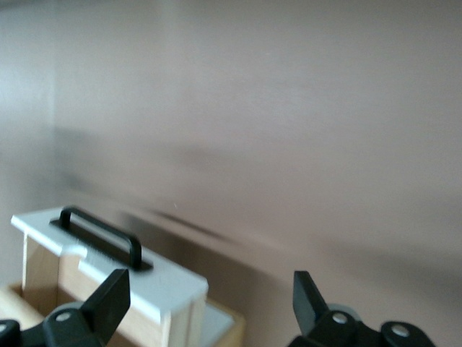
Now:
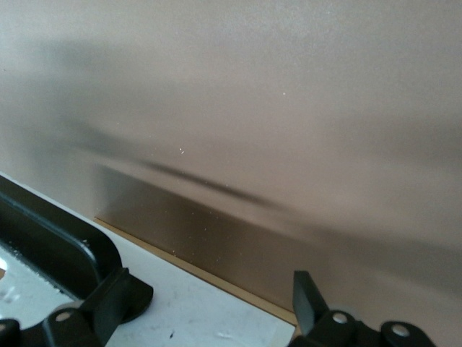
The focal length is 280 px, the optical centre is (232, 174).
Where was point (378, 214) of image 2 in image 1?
[271, 243]
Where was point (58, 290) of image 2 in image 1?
[107, 265]
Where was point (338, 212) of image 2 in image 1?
[253, 242]
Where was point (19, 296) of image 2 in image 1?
[86, 269]
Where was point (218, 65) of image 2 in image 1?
[196, 160]
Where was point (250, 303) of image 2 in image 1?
[207, 302]
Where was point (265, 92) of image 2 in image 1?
[218, 176]
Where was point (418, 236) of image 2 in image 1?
[289, 255]
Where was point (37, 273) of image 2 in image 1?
[98, 257]
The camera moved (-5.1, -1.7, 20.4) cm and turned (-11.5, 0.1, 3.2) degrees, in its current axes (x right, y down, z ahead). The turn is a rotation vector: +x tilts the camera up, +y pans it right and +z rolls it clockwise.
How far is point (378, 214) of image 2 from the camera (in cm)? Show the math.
Same point in image 1: (271, 243)
Lens distortion: small
Without the rotation = (271, 243) rotated by (11.5, -0.1, -3.2) degrees = (272, 183)
Disparity in x = 272 - 378 = -106 px
Pixels from centre = 272 - 232 = 40 px
Depth = (focal length × move right - pixels from centre × move ahead) / disparity = (280 × (-5.1) - 40 × 20.4) / (-106) = (-1428 - 816) / (-106) = -2244 / (-106) = 21.2 cm
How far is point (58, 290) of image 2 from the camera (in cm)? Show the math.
Same point in image 1: (107, 265)
Lens distortion: small
Without the rotation = (107, 265) rotated by (11.5, -0.1, -3.2) degrees = (116, 212)
Disparity in y = 212 - 290 = -78 px
Pixels from centre = 212 - 174 = 38 px
Depth = (focal length × move down - pixels from centre × move ahead) / disparity = (280 × (-1.7) - 38 × 20.4) / (-78) = (-476 - 775.2) / (-78) = -1251.2 / (-78) = 16.0 cm
